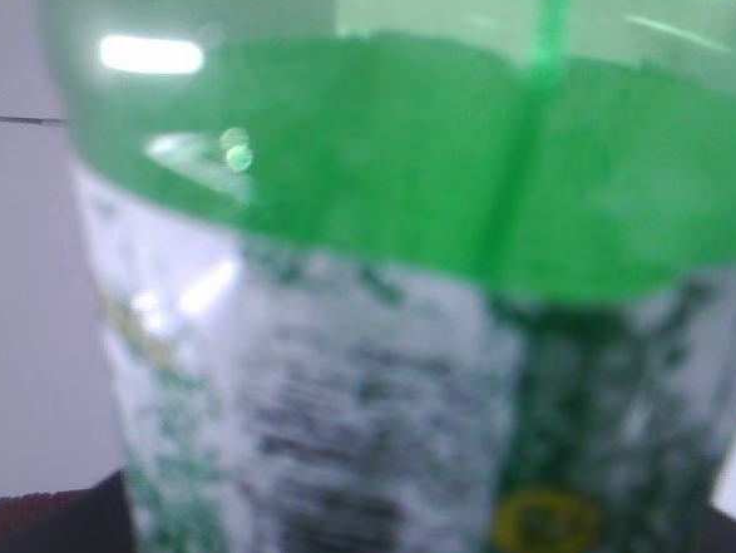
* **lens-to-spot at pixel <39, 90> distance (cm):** 38.2
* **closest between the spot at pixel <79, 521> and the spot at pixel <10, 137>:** spot at pixel <79, 521>
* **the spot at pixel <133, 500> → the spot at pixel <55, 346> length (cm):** 41.6
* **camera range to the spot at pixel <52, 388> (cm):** 45.5
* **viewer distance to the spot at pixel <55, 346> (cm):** 44.4
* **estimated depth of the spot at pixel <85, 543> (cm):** 6.6
